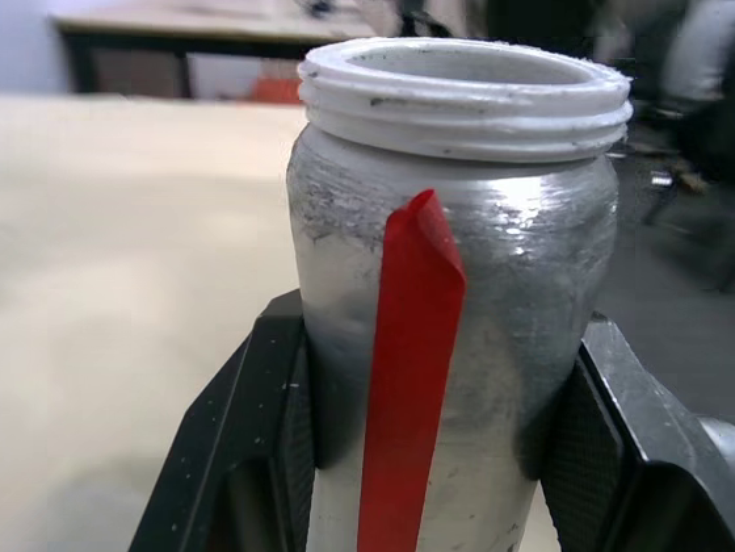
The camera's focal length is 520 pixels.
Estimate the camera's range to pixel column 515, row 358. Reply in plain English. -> I'd say 0.062 metres.
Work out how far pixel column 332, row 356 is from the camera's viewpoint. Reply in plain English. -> Somewhere near 0.069 metres.
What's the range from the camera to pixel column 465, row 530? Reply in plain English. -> I'd say 0.076 metres.
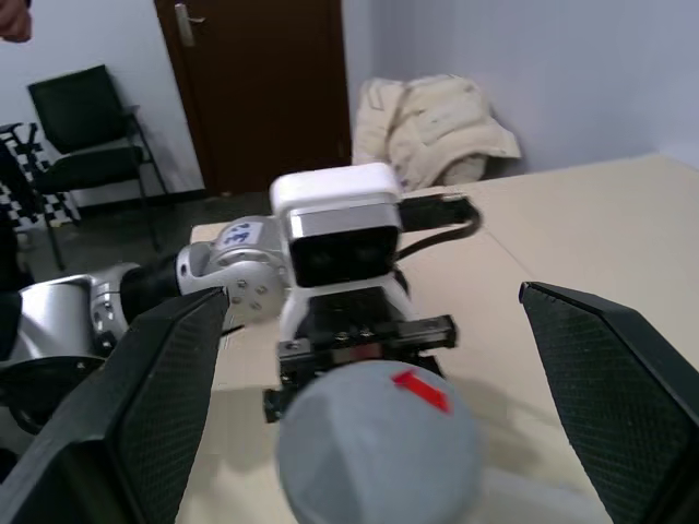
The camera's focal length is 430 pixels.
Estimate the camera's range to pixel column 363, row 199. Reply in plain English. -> I'd say 0.164 metres.
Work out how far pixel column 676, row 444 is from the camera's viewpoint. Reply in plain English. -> Somewhere near 0.058 metres.
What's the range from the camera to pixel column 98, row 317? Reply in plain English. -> I'd say 0.265 metres.
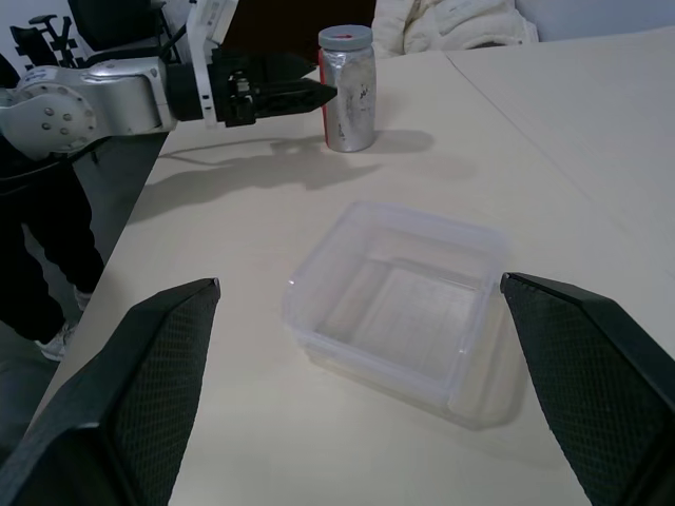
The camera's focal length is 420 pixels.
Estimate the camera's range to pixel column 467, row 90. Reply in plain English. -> I'd say 0.567 metres.
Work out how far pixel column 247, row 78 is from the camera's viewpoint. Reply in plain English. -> Somewhere near 0.361 metres.
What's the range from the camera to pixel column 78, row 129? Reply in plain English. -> I'd say 0.349 metres.
